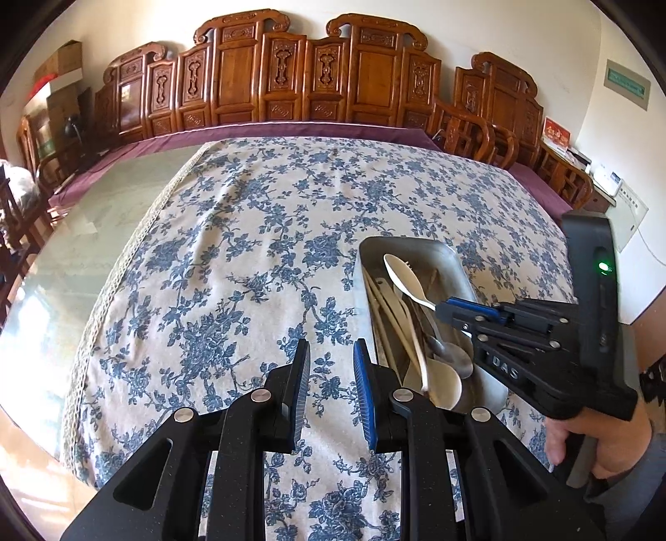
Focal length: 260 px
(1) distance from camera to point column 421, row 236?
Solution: about 0.382 m
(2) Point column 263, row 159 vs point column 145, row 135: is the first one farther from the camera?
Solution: no
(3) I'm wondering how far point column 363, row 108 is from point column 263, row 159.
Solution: about 0.885 m
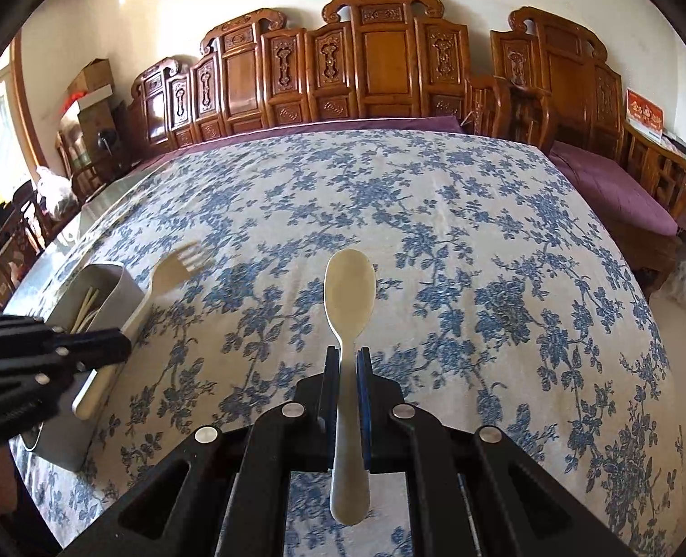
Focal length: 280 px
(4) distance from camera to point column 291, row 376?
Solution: about 0.174 m
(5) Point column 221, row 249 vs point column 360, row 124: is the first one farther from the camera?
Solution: no
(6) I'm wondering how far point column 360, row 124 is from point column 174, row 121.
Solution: about 1.189 m
